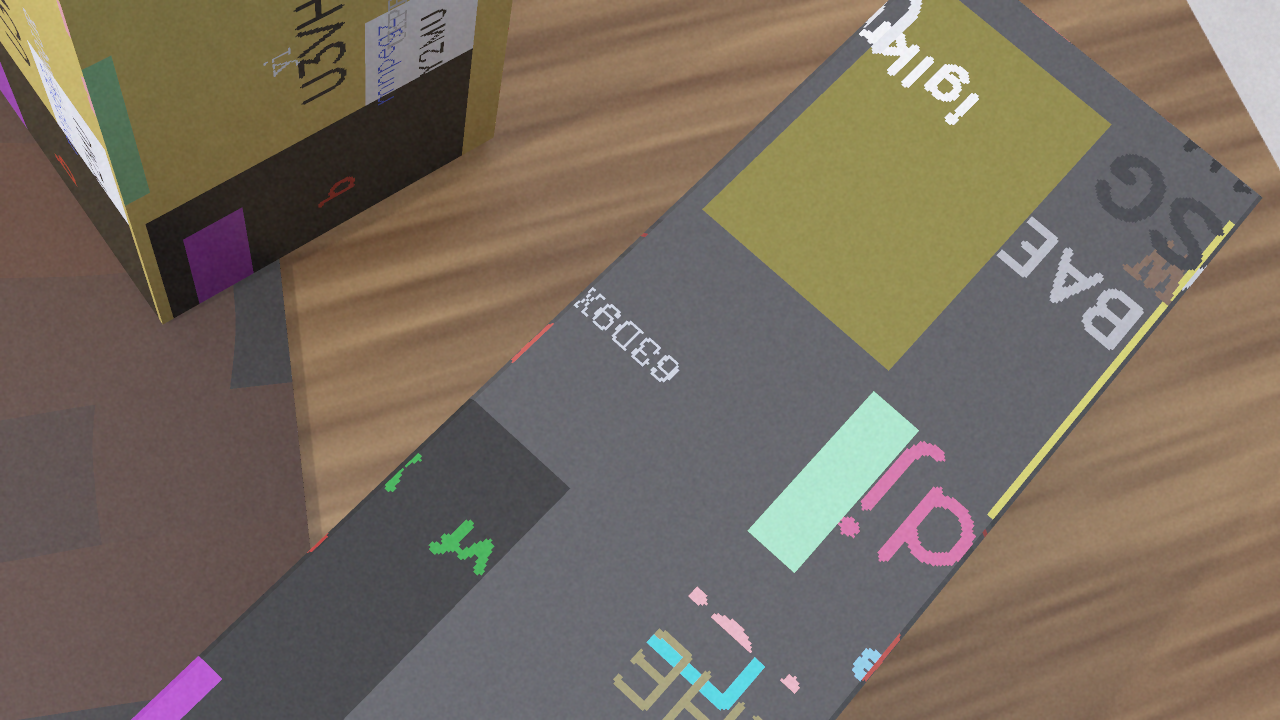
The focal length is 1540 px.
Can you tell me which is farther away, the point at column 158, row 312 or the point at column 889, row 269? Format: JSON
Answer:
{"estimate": "point at column 158, row 312"}
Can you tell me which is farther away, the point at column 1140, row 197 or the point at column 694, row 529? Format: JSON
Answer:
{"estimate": "point at column 1140, row 197"}
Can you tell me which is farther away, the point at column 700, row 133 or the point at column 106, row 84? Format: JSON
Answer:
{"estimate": "point at column 700, row 133"}
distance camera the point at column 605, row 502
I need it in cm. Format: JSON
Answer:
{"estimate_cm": 21.4}
